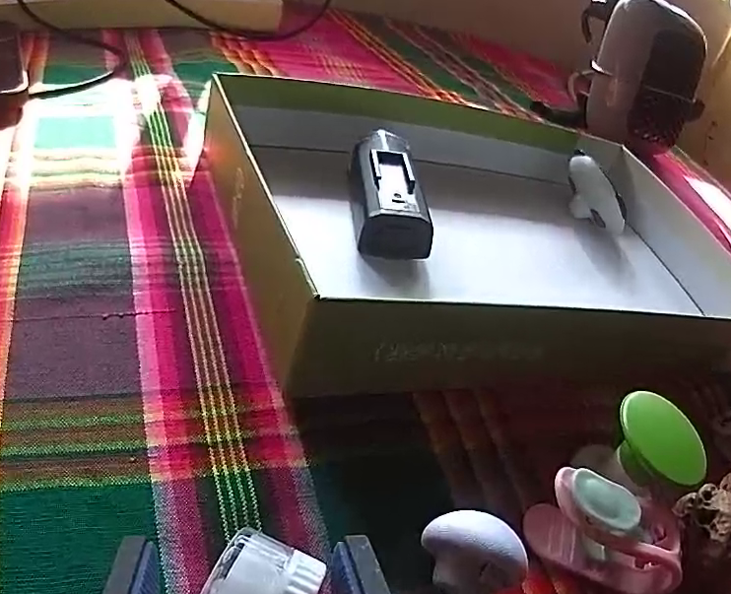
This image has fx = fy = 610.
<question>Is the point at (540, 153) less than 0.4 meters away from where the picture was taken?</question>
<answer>Yes.</answer>
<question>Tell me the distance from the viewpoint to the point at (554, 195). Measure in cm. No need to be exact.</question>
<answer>32 centimeters.</answer>
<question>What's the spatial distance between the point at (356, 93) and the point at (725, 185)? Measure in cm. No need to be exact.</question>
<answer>76 centimeters.</answer>
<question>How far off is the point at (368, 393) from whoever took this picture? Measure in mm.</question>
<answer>168 millimeters.</answer>
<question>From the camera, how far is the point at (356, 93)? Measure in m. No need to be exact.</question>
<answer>0.26 meters.</answer>
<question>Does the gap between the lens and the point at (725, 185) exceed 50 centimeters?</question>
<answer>Yes.</answer>
